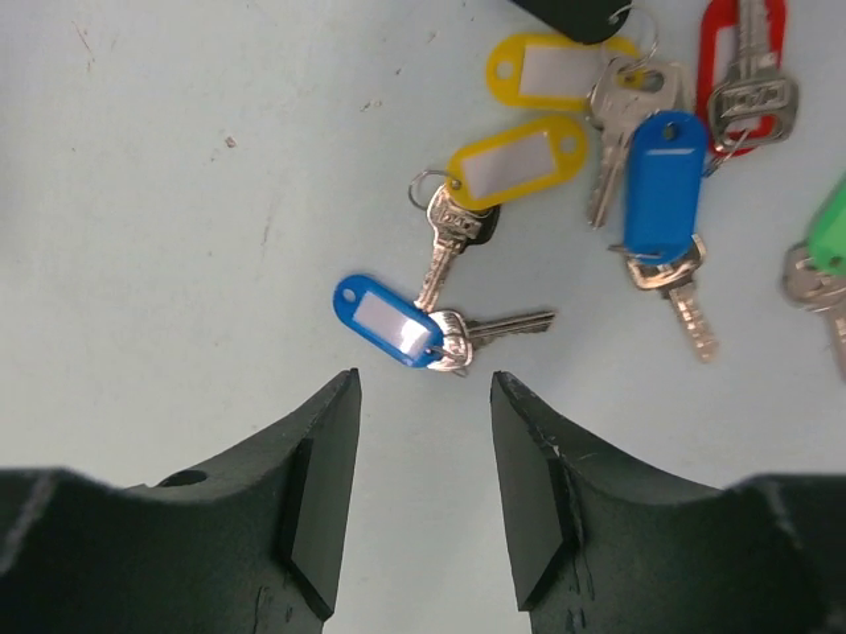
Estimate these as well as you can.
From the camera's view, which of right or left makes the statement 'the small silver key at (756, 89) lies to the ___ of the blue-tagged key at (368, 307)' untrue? Left.
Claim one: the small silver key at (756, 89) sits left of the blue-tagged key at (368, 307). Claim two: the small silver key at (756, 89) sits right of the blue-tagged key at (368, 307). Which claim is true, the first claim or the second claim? The second claim.
